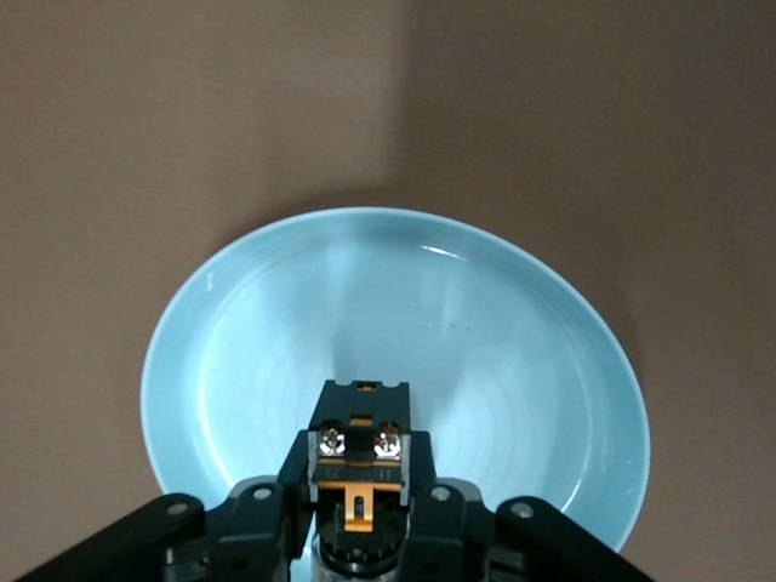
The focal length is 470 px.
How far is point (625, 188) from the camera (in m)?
0.15
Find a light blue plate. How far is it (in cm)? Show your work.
Pixel: (392, 296)
Edges: (152, 343), (639, 392)
Apparent span = √((639 − 152)² + (392 − 343)²) = 489 px
Physical span ≈ 16.8 cm
Distance = focal length × physical span / apparent span = 470 × 16.8 / 489 = 16.1 cm
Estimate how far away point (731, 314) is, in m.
0.15
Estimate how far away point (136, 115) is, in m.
0.16
